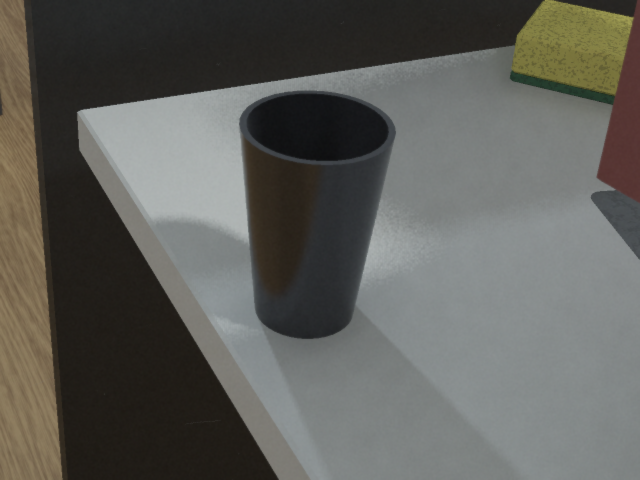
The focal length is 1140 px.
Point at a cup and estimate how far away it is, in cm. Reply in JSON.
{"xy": [311, 204], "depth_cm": 46.5}
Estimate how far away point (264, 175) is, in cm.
46.6
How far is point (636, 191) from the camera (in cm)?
36.3
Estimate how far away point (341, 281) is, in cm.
49.8
